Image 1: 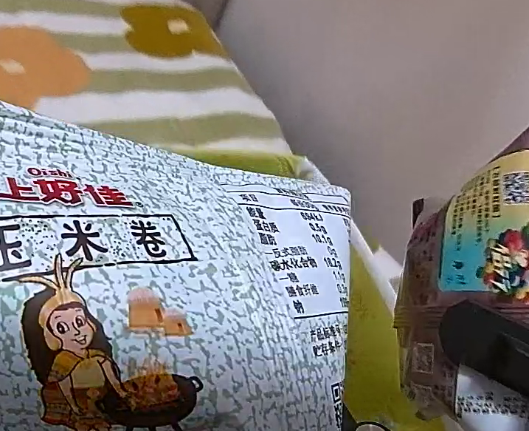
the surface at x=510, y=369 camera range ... 4.5 in
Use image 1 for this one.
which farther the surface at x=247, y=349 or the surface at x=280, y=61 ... the surface at x=280, y=61
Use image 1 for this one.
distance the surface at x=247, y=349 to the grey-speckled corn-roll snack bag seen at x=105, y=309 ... 0.9 in
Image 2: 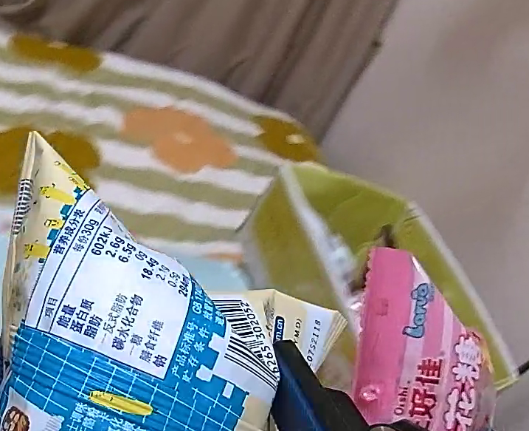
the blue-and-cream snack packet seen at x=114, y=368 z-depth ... 3.5 in
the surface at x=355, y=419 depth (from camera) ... 3.5 in
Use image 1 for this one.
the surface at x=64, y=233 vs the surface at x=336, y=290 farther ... the surface at x=336, y=290
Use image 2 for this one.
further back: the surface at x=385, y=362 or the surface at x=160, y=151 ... the surface at x=160, y=151
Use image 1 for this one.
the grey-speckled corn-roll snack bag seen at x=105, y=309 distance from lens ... 2.1 in
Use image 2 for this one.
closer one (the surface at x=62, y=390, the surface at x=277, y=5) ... the surface at x=62, y=390
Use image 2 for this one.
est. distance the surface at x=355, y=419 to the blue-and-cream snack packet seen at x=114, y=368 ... 2.1 in
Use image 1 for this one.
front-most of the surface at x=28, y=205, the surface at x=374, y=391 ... the surface at x=28, y=205
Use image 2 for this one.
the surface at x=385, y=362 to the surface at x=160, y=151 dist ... 35.8 in
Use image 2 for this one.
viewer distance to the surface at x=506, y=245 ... 39.9 in
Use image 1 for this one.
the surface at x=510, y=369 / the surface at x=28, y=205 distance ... 5.1 in
